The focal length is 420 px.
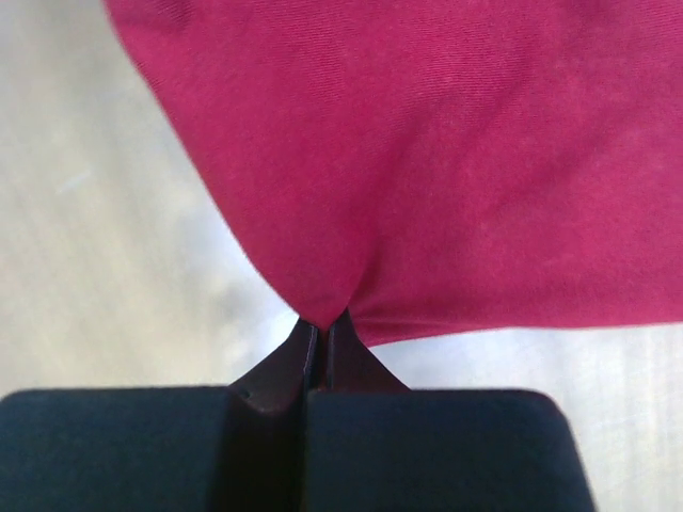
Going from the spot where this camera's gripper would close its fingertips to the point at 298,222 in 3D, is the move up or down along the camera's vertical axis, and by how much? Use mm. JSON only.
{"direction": "up", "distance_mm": 32}

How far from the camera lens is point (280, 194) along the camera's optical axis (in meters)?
0.148

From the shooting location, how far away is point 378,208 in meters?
0.151

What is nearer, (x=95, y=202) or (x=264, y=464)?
(x=264, y=464)

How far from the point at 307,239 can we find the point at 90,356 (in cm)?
11.9

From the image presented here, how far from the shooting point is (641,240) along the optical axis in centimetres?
14.5

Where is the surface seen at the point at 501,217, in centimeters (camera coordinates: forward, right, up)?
(14.7, 5.5, 1.4)

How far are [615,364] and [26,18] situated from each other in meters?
0.253

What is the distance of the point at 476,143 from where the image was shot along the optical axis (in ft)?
0.462

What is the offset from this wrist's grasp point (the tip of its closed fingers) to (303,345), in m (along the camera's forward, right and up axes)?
(-0.044, -0.004, -0.002)

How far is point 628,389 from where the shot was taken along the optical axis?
17.2 cm

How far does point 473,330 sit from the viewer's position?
16.3 cm

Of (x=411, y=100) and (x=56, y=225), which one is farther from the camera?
(x=56, y=225)

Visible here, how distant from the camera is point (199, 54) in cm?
13.6

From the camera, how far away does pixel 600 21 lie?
126 millimetres

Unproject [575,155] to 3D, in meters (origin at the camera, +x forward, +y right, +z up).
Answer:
(0.139, 0.077, 0.034)

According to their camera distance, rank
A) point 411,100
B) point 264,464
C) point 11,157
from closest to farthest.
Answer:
point 264,464 < point 411,100 < point 11,157

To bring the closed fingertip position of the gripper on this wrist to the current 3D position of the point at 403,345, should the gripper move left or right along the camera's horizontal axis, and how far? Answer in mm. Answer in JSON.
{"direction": "right", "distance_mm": 31}

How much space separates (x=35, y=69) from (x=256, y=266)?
104mm

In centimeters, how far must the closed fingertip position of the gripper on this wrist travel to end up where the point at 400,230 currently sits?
4.0

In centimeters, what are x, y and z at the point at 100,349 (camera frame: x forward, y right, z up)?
(18.5, -10.9, -4.1)

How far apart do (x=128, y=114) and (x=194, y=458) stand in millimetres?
151

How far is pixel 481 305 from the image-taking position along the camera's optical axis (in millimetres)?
156

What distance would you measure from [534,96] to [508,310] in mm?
75

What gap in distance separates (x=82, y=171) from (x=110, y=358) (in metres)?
0.083

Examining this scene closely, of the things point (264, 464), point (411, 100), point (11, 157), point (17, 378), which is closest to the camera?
point (264, 464)

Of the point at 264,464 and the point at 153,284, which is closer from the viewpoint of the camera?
the point at 264,464
